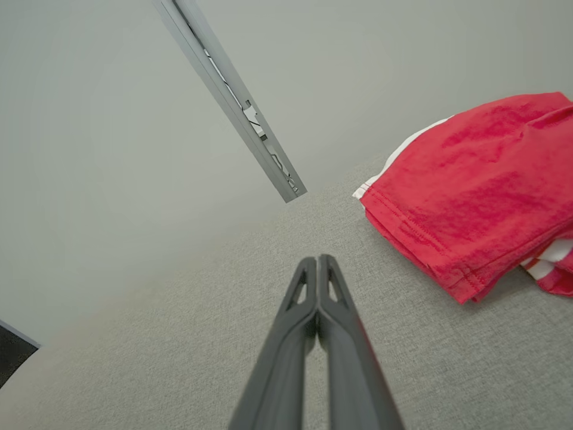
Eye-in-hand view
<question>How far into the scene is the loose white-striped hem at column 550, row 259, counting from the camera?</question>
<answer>~0.157 meters.</answer>
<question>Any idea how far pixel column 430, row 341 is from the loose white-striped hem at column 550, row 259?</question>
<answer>~0.087 meters.</answer>
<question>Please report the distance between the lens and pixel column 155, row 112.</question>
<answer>~0.735 meters.</answer>
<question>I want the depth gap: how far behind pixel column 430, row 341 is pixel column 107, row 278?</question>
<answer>~0.755 meters.</answer>
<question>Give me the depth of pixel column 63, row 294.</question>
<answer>~0.952 meters.</answer>
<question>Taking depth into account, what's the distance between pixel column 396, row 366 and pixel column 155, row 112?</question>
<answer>~0.753 meters.</answer>
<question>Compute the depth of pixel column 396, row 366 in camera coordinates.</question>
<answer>~0.170 meters.</answer>
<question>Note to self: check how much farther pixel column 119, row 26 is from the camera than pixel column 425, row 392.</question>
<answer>~0.515 meters.</answer>
